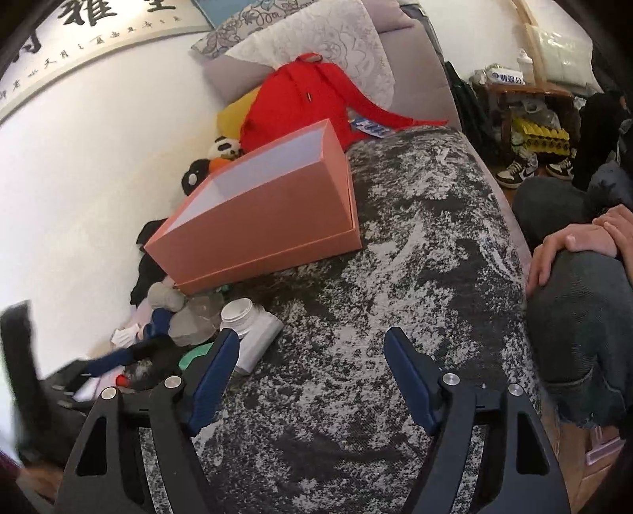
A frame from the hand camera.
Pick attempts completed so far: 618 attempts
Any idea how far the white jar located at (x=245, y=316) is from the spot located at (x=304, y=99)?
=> approximately 65.5 cm
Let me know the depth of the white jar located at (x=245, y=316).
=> approximately 26.7 cm
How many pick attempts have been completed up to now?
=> So far, 618 pick attempts have been completed.
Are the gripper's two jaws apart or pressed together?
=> The gripper's two jaws are apart.
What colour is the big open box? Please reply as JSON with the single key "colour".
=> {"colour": "salmon pink"}
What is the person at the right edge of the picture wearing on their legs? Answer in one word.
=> Jeans
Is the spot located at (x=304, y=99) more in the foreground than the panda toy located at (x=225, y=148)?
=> yep
